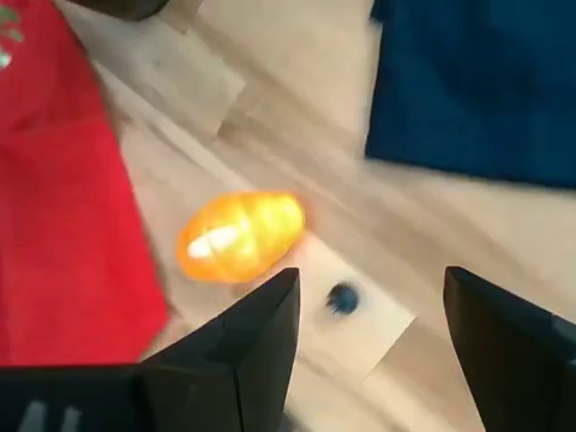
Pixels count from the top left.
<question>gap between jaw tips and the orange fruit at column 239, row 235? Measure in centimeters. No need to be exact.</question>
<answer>approx. 9 cm</answer>
